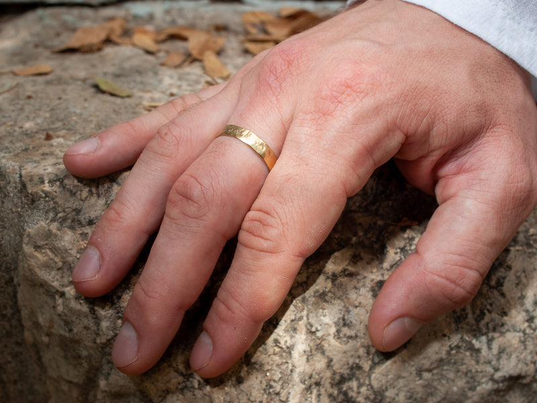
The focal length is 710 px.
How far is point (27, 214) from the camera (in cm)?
25.6
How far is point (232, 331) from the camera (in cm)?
22.3
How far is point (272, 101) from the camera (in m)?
0.24
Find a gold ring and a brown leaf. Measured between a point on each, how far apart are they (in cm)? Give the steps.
Gold ring: at (252, 143), depth ≈ 23.2 cm
Brown leaf: at (86, 39), depth ≈ 36.6 cm
Difference in the image plane ≈ 10.9 cm
Depth difference = 36.6 - 23.2 = 13.4 cm
Straight-line distance = sqrt(difference in the image plane^2 + depth difference^2) = sqrt(10.9^2 + 13.4^2) = 17.3 cm
